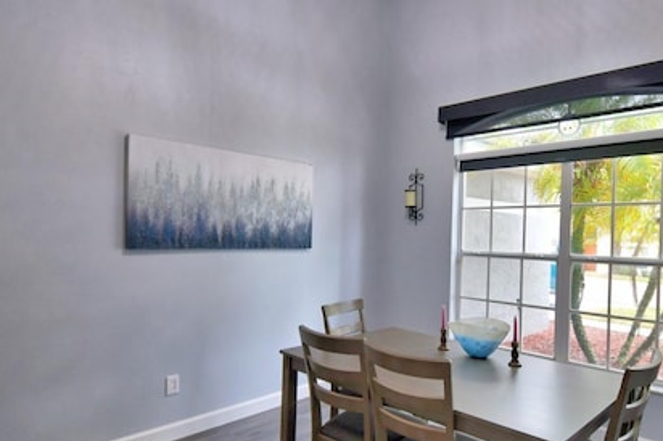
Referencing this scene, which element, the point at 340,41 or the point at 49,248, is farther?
the point at 340,41

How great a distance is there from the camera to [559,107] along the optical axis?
3.08 m

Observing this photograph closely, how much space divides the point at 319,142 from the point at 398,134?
82 cm

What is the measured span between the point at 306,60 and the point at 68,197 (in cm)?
201

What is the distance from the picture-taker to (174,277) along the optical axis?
303 cm

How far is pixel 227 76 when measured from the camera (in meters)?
3.30

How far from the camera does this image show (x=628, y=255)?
2.72 metres

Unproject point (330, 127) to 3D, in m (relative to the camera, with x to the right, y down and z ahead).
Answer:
(0.02, -0.78, 3.88)

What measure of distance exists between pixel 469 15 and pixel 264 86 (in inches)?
70.2

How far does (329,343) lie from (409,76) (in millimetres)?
3009

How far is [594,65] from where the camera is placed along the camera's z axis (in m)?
2.86

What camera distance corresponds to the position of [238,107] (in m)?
3.35

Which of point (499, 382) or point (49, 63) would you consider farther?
point (49, 63)

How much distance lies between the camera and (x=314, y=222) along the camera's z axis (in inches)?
148

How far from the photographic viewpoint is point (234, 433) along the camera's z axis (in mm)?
3042

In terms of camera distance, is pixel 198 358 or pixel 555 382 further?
pixel 198 358

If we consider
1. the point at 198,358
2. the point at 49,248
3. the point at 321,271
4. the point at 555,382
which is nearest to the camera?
the point at 555,382

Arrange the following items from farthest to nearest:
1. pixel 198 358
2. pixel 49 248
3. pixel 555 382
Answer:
pixel 198 358 > pixel 49 248 > pixel 555 382

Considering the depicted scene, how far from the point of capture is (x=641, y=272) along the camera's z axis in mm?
2652

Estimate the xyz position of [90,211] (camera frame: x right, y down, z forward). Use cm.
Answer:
(-134, -4, 275)

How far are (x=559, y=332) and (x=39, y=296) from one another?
3.24m

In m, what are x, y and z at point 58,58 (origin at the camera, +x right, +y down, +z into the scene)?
(-1.44, -0.86, 2.66)

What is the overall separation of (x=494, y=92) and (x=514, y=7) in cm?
64
